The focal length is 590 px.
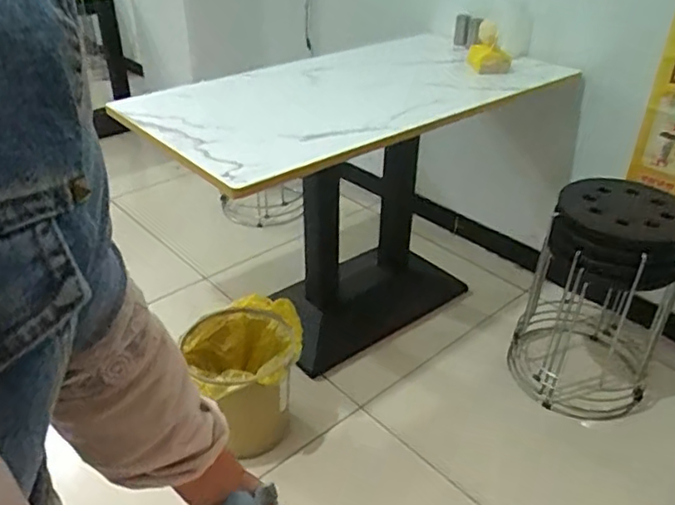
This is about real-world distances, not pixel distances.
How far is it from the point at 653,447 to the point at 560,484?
0.852ft

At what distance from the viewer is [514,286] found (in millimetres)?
2015

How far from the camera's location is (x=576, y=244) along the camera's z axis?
1.347 meters

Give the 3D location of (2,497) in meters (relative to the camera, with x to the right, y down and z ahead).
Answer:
(-0.109, 0.080, 0.191)

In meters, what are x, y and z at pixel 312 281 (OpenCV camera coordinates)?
(-0.071, 0.083, 1.709)

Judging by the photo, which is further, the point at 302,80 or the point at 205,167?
the point at 302,80

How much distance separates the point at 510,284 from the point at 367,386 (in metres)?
0.725

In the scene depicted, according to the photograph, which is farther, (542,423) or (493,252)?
(493,252)

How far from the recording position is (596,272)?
4.395ft

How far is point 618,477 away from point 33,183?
5.063ft

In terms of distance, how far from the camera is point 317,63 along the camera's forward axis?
151.4cm

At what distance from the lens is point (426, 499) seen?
1.368 m

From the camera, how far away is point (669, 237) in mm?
1305

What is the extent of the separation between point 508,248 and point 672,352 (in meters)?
0.599

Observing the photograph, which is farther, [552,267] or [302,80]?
[552,267]

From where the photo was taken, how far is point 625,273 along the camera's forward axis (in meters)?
1.322

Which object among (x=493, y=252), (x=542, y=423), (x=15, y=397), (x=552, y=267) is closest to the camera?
(x=15, y=397)

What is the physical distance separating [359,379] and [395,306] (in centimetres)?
31.5

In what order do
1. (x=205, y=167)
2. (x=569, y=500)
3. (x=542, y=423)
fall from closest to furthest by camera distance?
(x=205, y=167)
(x=569, y=500)
(x=542, y=423)

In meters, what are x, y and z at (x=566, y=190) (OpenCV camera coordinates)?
(0.565, -0.153, 1.455)

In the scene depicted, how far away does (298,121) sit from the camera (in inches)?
59.19

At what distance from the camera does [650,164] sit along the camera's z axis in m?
1.567

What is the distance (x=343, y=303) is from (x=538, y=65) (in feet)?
2.724
